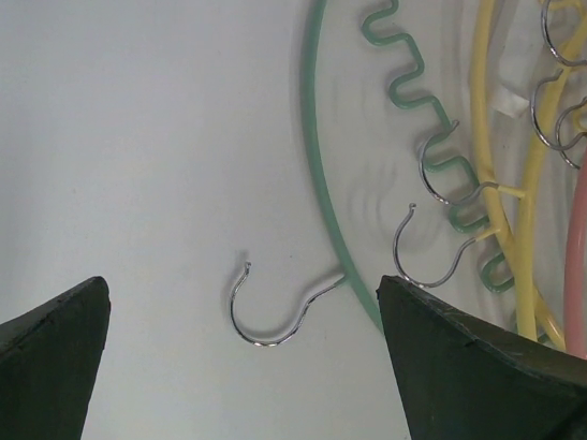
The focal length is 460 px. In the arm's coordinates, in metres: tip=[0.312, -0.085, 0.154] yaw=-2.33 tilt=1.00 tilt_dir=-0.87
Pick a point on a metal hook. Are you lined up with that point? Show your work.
Metal hook: pixel (282, 339)
Going straight down, the gripper lands at: (208, 284)
Gap right in the image ~ 0.048 m
Gap up in the image ~ -0.036 m
Image right, in the arm's axes = (cos(yaw), sin(yaw)) = (cos(-2.33), sin(-2.33)) = (-0.688, -0.725)
Image up, in the arm's axes = (-sin(yaw), cos(yaw)) = (0.725, -0.688)
Move = gap right * image right + gap up * image up = 0.048 * (-0.688, -0.725) + (-0.036) * (0.725, -0.688) = (-0.059, -0.010) m
New position = tip + move = (0.312, -0.085) + (-0.059, -0.010) = (0.253, -0.095) m
Distance to move = sqrt((-0.059)**2 + (-0.010)**2) = 0.060 m
Lined up (within 0.02 m)? 0.060 >= 0.02, so no
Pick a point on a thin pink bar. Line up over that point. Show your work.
Thin pink bar: pixel (573, 283)
Going straight down, the gripper lands at: (208, 284)
Gap right in the image ~ 0.223 m
Gap up in the image ~ -0.001 m
Image right, in the arm's axes = (cos(yaw), sin(yaw)) = (cos(-2.33), sin(-2.33)) = (-0.688, -0.725)
Image up, in the arm's axes = (-sin(yaw), cos(yaw)) = (0.725, -0.688)
Move = gap right * image right + gap up * image up = 0.223 * (-0.688, -0.725) + (-0.001) * (0.725, -0.688) = (-0.154, -0.161) m
New position = tip + move = (0.312, -0.085) + (-0.154, -0.161) = (0.158, -0.246) m
Distance to move = sqrt((-0.154)**2 + (-0.161)**2) = 0.223 m
Lined up before moving (within 0.02 m)? 0.223 >= 0.02, so no
